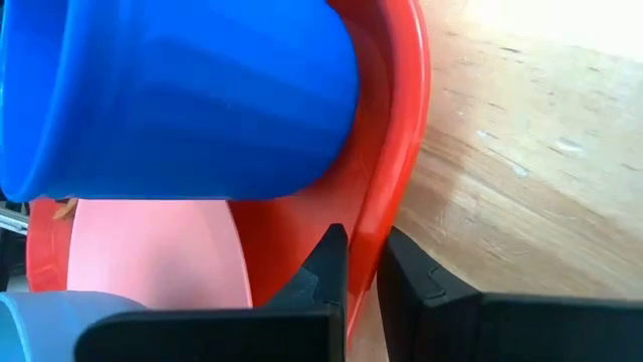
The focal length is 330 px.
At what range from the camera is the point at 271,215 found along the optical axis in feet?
0.441

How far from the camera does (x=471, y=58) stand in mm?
101

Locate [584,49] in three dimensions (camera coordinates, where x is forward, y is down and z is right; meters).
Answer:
(0.085, -0.035, 0.068)

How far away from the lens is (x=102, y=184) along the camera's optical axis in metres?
0.075

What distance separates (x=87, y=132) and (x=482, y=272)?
0.339 ft

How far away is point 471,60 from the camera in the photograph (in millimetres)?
101

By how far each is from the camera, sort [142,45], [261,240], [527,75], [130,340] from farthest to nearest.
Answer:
1. [261,240]
2. [527,75]
3. [142,45]
4. [130,340]

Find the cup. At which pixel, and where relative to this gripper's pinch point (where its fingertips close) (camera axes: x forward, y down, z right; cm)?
(181, 101), offset (-3.9, -3.6, -4.2)

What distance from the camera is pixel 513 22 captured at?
0.317 ft

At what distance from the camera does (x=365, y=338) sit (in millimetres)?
114

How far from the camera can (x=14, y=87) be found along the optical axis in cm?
8.9

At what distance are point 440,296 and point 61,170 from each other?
0.259 feet

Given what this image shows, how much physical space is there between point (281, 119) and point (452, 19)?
6.6 centimetres

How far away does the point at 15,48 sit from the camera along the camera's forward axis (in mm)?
89

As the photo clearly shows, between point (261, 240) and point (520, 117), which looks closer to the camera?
point (520, 117)

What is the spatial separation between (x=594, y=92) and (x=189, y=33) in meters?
0.099

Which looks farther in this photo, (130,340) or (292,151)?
(292,151)

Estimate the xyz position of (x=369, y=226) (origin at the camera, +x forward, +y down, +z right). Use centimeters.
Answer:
(9.3, 1.3, 1.2)
